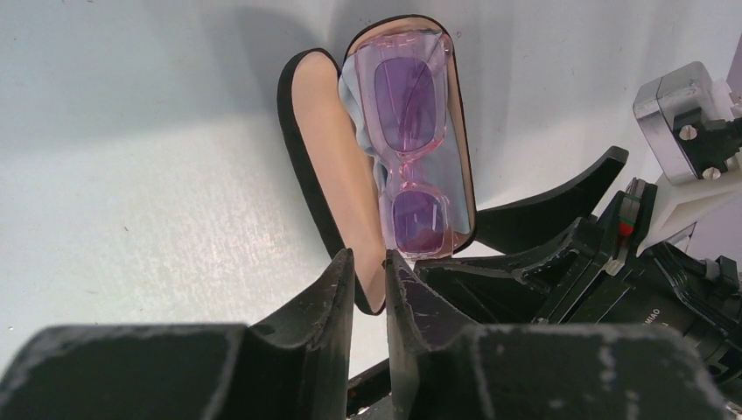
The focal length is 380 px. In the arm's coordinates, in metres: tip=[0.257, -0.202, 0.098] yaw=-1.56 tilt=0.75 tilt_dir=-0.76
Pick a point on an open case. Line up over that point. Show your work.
Open case: pixel (319, 157)
Where the gripper would land: (285, 195)
Error right in the image: about 0.018 m
Error up in the image: about 0.022 m
Image right, in the arm's axes = (cos(yaw), sin(yaw)) = (cos(-1.56), sin(-1.56)) = (0.011, -1.000)
Image up, in the arm's axes = (-sin(yaw), cos(yaw)) = (1.000, 0.011)
Move = error right * image right + error up * image up = 0.018 * (0.011, -1.000) + 0.022 * (1.000, 0.011) = (0.022, -0.018) m
Target = tip + move = (0.257, -0.202) + (0.022, -0.018) = (0.279, -0.220) m
Length of the move = sqrt(0.022^2 + (-0.018)^2) = 0.028 m
Lined up before the move (within 0.02 m)? 0.028 >= 0.02, so no
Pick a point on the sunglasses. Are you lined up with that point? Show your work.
Sunglasses: pixel (407, 149)
Where the gripper would land: (285, 195)
Error right in the image: about 0.053 m
Error up in the image: about 0.028 m
Image right, in the arm's axes = (cos(yaw), sin(yaw)) = (cos(-1.56), sin(-1.56)) = (0.011, -1.000)
Image up, in the arm's axes = (-sin(yaw), cos(yaw)) = (1.000, 0.011)
Move = error right * image right + error up * image up = 0.053 * (0.011, -1.000) + 0.028 * (1.000, 0.011) = (0.029, -0.053) m
Target = tip + move = (0.257, -0.202) + (0.029, -0.053) = (0.286, -0.255) m
Length of the move = sqrt(0.029^2 + (-0.053)^2) = 0.060 m
Lined up (within 0.02 m)? 0.060 >= 0.02, so no
